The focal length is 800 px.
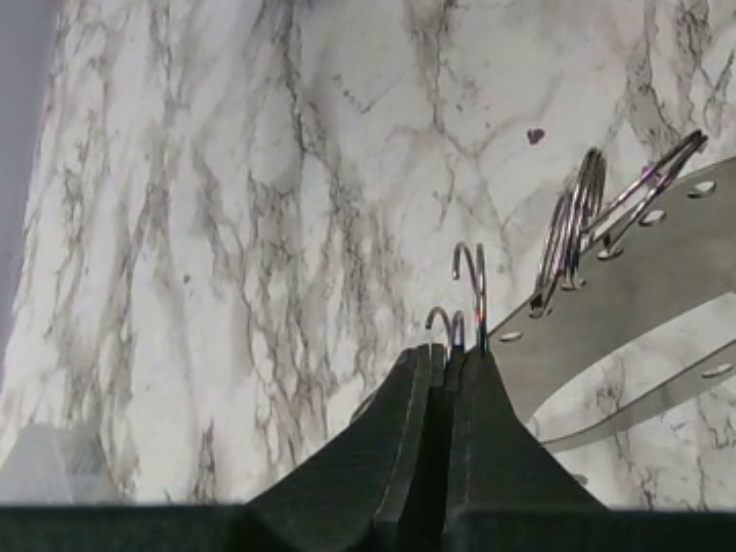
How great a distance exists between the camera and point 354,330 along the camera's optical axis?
1.333ft

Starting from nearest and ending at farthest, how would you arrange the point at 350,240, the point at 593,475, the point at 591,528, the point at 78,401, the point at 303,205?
the point at 591,528
the point at 593,475
the point at 350,240
the point at 303,205
the point at 78,401

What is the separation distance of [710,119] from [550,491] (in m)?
0.243

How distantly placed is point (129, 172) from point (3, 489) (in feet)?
0.780

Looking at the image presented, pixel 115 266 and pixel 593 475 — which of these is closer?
pixel 593 475

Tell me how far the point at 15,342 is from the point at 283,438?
391 millimetres

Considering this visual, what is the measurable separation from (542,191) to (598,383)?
0.288 feet

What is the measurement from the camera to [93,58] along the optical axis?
74.8cm

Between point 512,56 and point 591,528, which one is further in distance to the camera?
point 512,56

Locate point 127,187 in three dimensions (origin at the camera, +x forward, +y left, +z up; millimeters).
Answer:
(634, 178, 67)

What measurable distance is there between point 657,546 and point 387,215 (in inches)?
14.83

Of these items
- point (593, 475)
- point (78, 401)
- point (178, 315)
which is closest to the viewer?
point (593, 475)

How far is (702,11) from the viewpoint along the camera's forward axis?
29.7 cm

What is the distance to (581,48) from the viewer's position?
338 mm

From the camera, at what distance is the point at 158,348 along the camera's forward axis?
1.788ft

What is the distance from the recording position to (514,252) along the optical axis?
341mm

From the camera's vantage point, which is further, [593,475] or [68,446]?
[68,446]

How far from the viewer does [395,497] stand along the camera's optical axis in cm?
8.4

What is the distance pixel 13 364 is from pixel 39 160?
7.56 inches

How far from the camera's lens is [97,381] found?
1.961 ft

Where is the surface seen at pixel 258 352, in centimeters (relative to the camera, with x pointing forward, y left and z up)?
(46.2, 5.9, -4.3)

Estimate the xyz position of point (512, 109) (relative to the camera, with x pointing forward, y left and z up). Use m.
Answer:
(0.360, -0.066, 0.076)

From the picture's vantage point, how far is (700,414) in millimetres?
264
